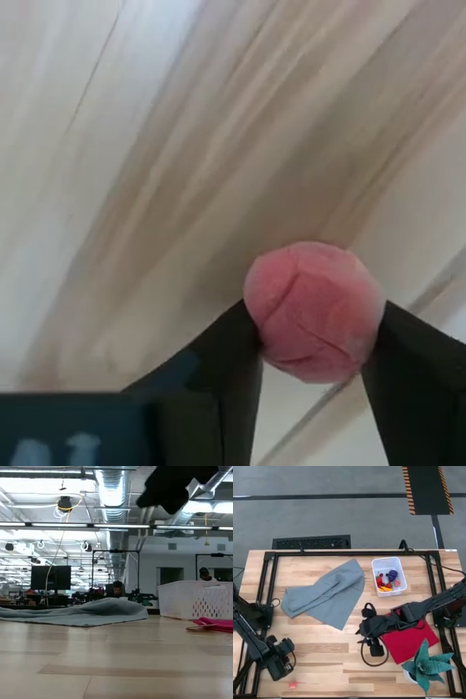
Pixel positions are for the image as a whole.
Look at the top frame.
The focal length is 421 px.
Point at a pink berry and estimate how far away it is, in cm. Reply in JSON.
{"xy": [312, 311], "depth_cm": 8.4}
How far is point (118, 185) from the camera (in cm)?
9.9
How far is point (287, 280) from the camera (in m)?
0.09
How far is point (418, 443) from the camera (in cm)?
7.1
